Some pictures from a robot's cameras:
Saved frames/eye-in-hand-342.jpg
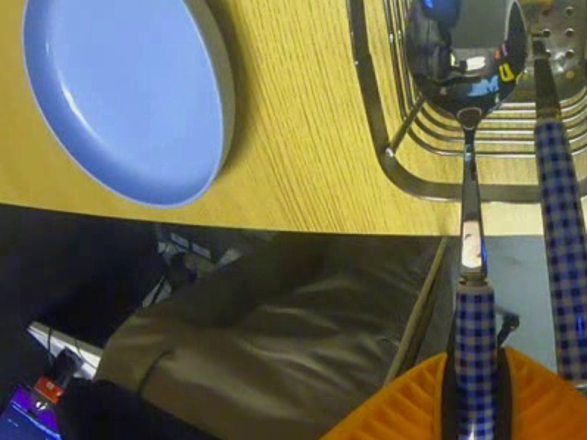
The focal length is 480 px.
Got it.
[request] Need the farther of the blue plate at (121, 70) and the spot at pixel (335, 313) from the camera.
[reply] spot at pixel (335, 313)
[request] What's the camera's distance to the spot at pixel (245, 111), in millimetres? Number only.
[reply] 301
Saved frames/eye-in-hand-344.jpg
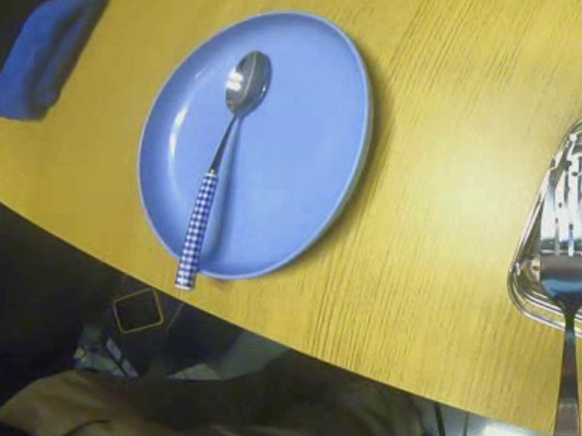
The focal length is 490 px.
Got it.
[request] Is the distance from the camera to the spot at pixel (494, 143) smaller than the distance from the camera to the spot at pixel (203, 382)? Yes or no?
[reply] Yes
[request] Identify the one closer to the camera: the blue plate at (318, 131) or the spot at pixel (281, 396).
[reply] blue plate at (318, 131)
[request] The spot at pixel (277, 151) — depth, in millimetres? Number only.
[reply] 364
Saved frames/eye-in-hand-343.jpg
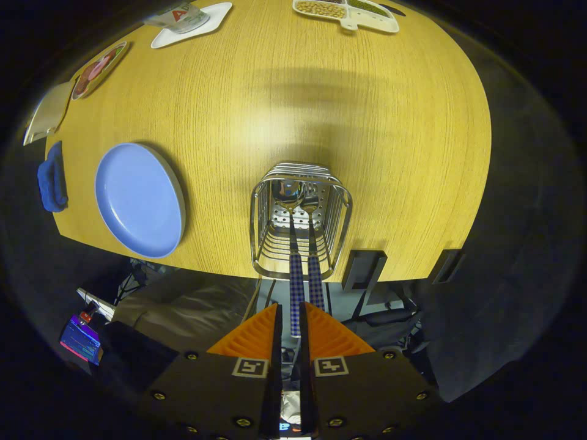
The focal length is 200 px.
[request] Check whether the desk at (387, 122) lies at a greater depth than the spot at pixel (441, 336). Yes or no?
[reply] No
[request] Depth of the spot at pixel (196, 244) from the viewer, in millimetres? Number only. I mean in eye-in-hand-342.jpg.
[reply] 1127
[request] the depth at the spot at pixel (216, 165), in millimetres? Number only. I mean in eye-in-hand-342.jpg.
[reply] 299
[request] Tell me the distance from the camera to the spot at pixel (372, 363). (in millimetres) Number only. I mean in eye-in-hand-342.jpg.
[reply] 397
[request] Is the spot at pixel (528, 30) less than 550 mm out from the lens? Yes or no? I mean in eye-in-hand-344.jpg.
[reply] Yes
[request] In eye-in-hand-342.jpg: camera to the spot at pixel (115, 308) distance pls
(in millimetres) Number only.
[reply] 1502
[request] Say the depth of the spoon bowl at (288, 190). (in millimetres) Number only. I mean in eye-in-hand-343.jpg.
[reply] 226
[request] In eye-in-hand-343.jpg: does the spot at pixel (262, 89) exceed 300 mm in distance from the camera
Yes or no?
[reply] No
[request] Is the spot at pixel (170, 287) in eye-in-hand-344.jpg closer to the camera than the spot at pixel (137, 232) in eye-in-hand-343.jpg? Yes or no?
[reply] No
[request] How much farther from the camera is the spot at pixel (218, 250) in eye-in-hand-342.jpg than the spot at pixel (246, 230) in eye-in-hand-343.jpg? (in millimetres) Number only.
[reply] 833
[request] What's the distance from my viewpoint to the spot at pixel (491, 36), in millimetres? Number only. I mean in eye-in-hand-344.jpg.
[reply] 302
